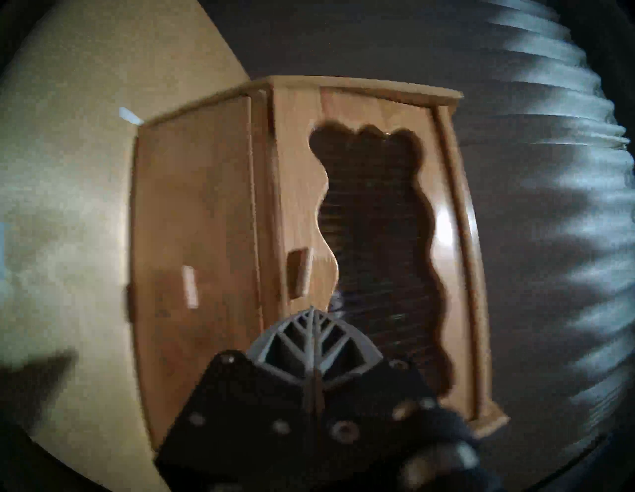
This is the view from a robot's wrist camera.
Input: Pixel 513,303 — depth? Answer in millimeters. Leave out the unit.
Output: 970
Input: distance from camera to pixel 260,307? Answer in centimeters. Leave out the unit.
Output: 20.1
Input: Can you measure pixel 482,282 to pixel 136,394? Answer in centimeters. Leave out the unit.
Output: 39.3
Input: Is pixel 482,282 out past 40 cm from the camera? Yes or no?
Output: no
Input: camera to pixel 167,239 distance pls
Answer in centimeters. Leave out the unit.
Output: 22.8
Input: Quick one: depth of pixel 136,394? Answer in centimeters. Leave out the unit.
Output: 21.7
